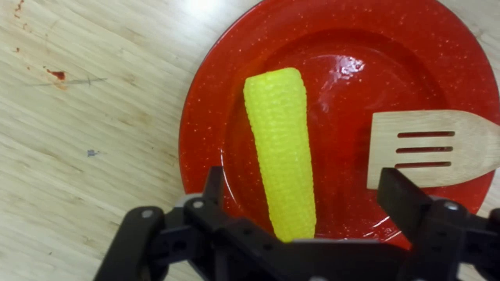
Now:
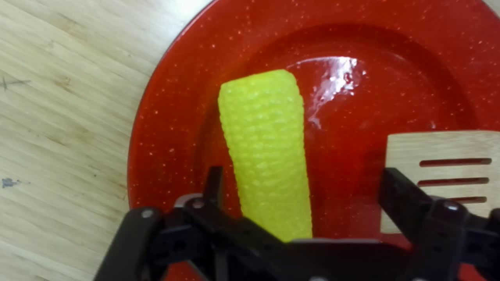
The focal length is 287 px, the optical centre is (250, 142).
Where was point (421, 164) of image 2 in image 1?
[398, 135]
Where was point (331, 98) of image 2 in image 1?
[330, 87]
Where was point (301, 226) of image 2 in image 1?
[305, 182]
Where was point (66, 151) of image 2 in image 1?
[132, 130]
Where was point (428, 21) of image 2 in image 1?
[405, 25]
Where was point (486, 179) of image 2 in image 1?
[451, 148]
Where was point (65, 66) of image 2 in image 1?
[131, 67]
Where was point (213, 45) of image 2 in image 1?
[240, 50]
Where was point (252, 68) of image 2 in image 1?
[269, 65]
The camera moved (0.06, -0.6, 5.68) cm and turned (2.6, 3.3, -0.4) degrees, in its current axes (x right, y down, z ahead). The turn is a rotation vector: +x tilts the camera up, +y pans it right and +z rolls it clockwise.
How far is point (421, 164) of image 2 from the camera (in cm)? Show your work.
Match in image 1: (398, 135)
Lens distortion: small
Without the rotation = (398, 135) rotated by (-2.6, -3.3, 0.4) degrees = (378, 149)
Parallax in x = 378 - 421 = -43 px
Pixels from centre = 378 - 250 = 128 px
Depth = (focal length · move right - pixels from centre · move ahead) / parallax = (287 · 0.06 - 128 · 5.68) / (-43) = (17.22 - 727.04) / (-43) = -709.82 / (-43) = 16.5 cm
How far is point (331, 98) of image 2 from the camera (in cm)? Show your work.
Match in image 1: (330, 87)
Lens distortion: small
Without the rotation = (330, 87) rotated by (-2.6, -3.3, 0.4) degrees = (312, 102)
Parallax in x = 312 - 331 = -19 px
Pixels from centre = 312 - 250 = 62 px
Depth = (focal length · move right - pixels from centre · move ahead) / parallax = (287 · 0.06 - 62 · 5.68) / (-19) = (17.22 - 352.16) / (-19) = -334.94 / (-19) = 17.6 cm
